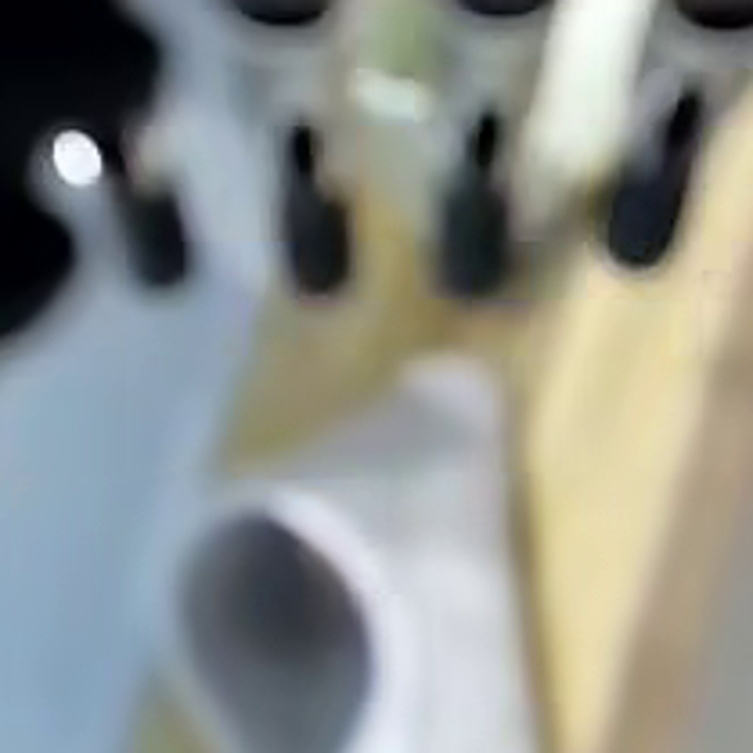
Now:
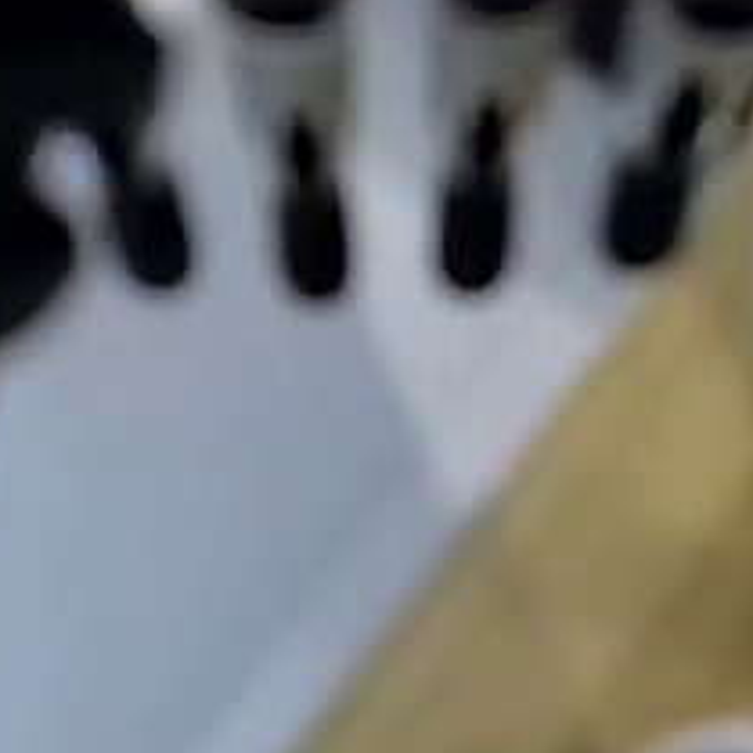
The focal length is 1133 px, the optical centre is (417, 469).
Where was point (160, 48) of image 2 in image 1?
on the gripper
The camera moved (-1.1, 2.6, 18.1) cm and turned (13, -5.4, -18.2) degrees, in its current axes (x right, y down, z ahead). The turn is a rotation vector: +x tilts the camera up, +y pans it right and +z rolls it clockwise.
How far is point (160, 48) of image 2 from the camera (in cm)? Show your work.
Match in image 1: it moves with the camera, so can't triangulate
Estimated depth ~ 7.2 cm
